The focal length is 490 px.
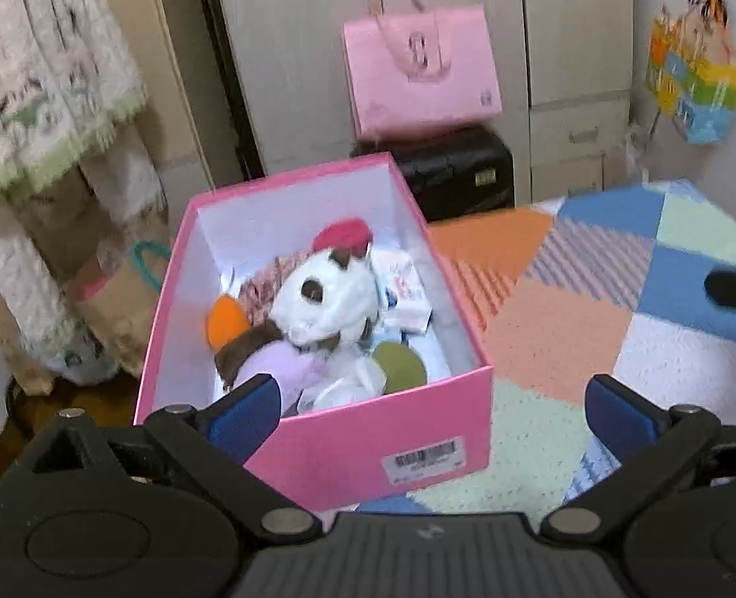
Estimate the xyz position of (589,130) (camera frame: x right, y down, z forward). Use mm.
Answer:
(627, -483, 1241)

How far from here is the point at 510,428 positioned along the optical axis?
33.8 cm

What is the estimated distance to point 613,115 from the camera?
122.2cm

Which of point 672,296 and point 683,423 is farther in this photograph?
point 672,296

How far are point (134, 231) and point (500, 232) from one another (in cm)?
94.3

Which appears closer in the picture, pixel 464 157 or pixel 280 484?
pixel 280 484

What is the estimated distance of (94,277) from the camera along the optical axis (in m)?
1.08

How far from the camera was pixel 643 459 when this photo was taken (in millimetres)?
73

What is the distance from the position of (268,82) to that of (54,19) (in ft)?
1.74

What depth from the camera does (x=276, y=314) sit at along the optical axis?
37.9cm

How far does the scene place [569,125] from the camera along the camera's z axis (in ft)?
4.01

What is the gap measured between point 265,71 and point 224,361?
0.86 meters

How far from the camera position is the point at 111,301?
1.01 meters

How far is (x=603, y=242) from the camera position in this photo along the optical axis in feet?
1.56

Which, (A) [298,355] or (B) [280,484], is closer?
(B) [280,484]

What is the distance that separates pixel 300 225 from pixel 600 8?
108.8 centimetres

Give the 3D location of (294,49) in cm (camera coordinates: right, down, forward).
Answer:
(-17.9, -55.3, 99.1)
